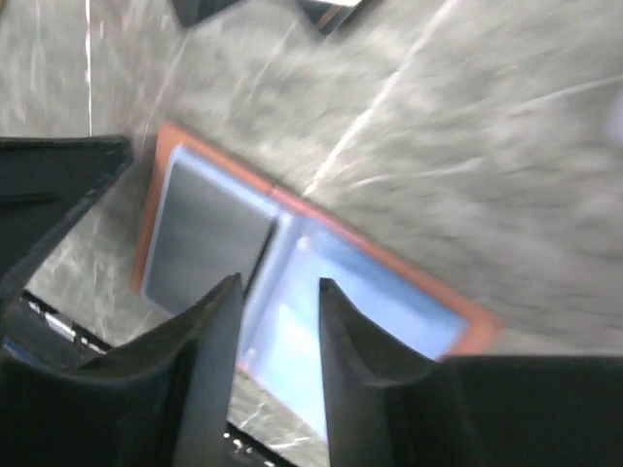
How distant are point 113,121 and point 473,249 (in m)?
0.172

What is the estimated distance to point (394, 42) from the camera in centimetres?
13.7

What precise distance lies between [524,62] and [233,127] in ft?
0.350

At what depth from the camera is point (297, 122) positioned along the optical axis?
161 millimetres

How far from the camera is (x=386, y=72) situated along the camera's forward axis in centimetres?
14.1

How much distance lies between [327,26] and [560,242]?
0.336 ft

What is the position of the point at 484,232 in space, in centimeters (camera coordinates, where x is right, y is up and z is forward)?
(5.9, 0.1, 14.8)

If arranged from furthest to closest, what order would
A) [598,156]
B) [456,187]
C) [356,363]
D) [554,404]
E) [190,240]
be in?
[190,240], [456,187], [598,156], [356,363], [554,404]

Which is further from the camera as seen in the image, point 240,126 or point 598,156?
point 240,126

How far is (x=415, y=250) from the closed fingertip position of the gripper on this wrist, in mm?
53

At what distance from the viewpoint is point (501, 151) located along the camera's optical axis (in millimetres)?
136

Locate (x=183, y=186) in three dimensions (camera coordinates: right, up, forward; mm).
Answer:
(-58, 21, 188)

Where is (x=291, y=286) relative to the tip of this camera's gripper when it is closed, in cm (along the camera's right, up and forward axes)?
(0.3, -0.5, 3.7)

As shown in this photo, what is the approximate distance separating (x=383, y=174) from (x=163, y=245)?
11.6 centimetres

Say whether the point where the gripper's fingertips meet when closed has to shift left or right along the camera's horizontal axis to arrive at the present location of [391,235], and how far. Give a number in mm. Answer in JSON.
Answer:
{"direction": "right", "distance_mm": 42}

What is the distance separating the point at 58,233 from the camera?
16.6 cm

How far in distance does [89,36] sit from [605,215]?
21.7 centimetres

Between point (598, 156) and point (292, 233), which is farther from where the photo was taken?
point (292, 233)

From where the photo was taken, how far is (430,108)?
5.51 inches

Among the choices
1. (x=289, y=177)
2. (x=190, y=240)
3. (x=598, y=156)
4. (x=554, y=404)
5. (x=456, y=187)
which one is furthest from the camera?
(x=190, y=240)

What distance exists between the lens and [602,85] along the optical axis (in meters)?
0.119

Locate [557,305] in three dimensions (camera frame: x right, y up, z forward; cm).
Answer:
(8.4, -2.4, 14.7)

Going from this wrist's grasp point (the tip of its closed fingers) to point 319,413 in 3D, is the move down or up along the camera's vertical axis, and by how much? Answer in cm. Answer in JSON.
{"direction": "down", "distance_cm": 6.8}

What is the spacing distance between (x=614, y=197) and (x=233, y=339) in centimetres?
12.4

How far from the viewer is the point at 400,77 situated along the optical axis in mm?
140

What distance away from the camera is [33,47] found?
205 millimetres

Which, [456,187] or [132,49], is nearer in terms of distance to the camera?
[456,187]
